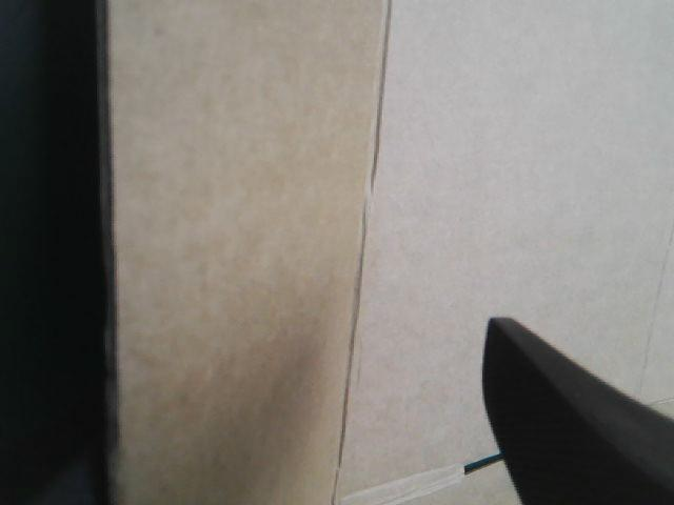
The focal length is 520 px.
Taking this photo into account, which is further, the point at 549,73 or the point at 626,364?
the point at 626,364

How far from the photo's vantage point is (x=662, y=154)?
227 mm

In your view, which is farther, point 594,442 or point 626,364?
point 626,364

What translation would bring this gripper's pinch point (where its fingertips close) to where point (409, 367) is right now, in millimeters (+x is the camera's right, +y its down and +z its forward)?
(24, 17, 59)

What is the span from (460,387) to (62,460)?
0.503 feet

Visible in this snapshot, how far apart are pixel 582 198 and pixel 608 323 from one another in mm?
67

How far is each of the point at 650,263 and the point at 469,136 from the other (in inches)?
5.27

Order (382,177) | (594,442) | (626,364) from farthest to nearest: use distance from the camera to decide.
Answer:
(626,364), (382,177), (594,442)

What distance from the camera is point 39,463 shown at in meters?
0.069

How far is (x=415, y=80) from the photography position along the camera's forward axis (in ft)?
0.503

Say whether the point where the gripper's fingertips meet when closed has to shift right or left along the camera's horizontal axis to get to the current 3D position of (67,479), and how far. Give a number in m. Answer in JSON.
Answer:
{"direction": "left", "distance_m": 0.035}

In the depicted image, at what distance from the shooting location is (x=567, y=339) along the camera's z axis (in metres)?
0.222

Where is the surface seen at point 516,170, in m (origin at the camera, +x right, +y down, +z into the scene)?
(0.064, -0.019, 0.184)

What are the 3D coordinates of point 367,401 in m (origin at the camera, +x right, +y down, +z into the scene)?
(0.011, 0.058, 0.172)

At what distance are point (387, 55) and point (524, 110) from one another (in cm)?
6.1

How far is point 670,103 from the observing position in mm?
222

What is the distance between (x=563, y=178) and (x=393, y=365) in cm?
9.6

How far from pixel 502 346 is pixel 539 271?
4.21 inches

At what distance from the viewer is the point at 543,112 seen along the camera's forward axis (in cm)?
18.4

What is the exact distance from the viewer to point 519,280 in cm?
19.8

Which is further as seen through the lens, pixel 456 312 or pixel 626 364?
pixel 626 364

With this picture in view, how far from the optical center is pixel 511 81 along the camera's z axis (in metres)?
0.173

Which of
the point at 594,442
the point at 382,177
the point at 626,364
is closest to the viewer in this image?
the point at 594,442

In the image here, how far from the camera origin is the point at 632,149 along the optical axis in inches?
8.47

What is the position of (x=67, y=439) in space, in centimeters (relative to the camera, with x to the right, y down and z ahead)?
(-3.8, 3.0, 7.5)

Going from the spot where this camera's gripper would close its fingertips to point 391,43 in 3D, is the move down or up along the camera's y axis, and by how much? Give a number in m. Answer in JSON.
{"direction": "up", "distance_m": 0.083}

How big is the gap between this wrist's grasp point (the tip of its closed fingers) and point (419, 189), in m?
0.066
